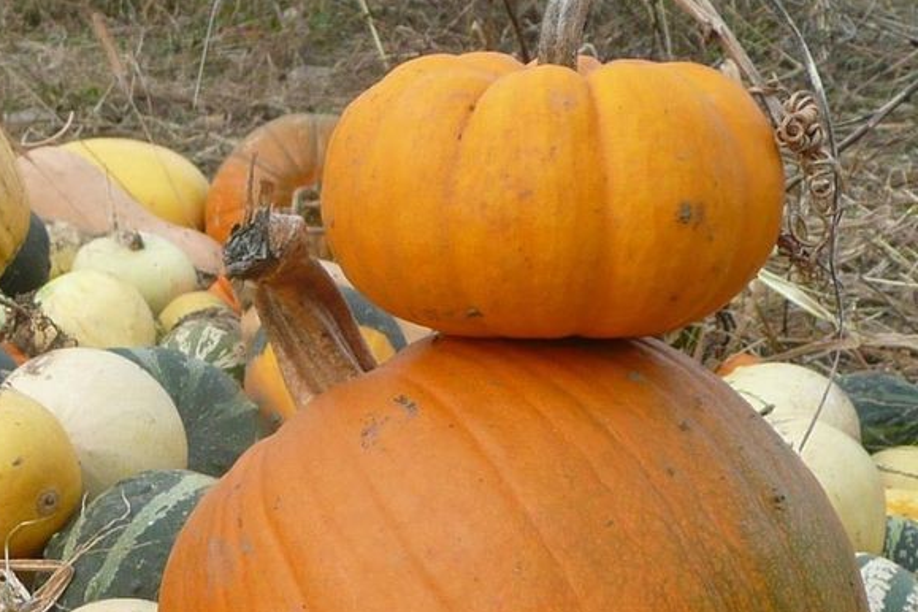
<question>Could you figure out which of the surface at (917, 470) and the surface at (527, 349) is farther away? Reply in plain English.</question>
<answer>The surface at (917, 470) sits farther back.</answer>
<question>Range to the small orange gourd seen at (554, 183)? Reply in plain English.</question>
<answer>About 71.2cm from the camera.</answer>
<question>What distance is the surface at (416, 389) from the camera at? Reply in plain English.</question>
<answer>I'd estimate 77.1cm.</answer>
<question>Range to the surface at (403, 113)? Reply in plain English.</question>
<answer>Estimated at 73.5cm.</answer>
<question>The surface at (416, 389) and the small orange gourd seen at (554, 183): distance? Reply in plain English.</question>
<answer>That's roughly 8.8cm.</answer>
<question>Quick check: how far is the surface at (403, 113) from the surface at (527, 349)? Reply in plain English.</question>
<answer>roughly 8.7cm</answer>
